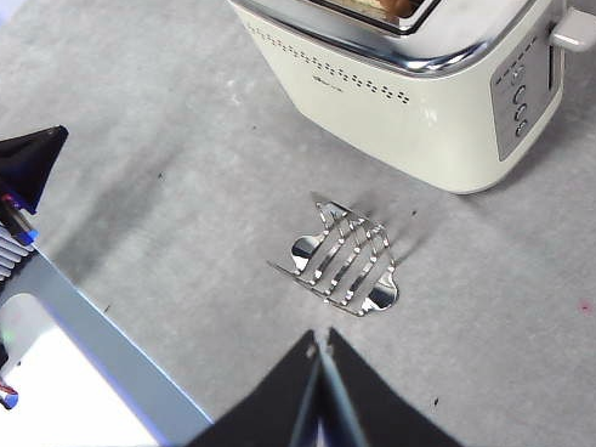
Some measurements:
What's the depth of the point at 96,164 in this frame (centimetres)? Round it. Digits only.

67

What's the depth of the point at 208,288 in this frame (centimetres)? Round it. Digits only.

54

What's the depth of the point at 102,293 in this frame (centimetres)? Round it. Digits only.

58

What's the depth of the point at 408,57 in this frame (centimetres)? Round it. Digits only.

33

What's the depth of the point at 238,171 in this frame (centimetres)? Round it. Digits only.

58

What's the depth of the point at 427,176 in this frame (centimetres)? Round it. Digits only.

46

